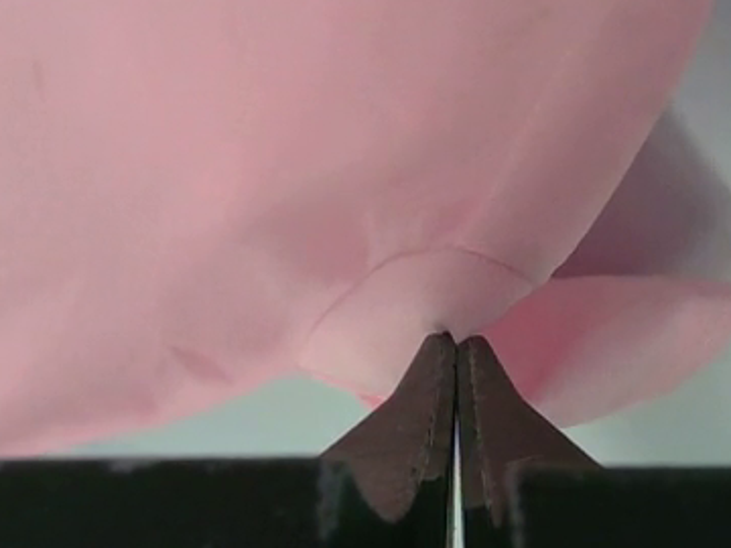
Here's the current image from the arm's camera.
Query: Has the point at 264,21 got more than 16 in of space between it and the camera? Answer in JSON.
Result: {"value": false}
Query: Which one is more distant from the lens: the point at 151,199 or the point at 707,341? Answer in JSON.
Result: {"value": "point at 151,199"}
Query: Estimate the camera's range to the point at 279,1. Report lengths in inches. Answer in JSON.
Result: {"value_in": 9.3}
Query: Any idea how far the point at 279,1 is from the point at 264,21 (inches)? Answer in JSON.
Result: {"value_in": 0.3}
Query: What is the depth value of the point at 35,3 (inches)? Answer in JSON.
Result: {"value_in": 11.7}
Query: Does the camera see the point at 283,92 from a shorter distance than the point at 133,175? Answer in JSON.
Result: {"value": true}
